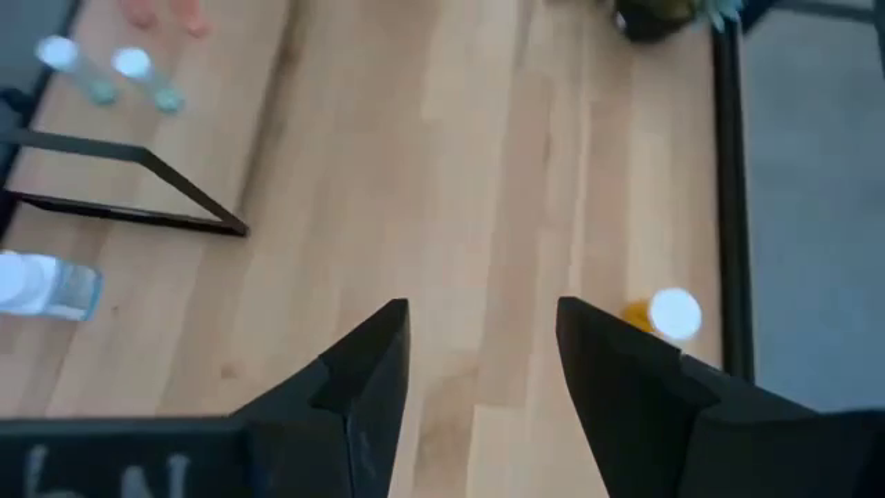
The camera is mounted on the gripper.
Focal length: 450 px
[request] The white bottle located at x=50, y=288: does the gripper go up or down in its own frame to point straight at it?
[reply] down
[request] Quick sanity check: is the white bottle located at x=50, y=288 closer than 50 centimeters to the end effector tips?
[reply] yep
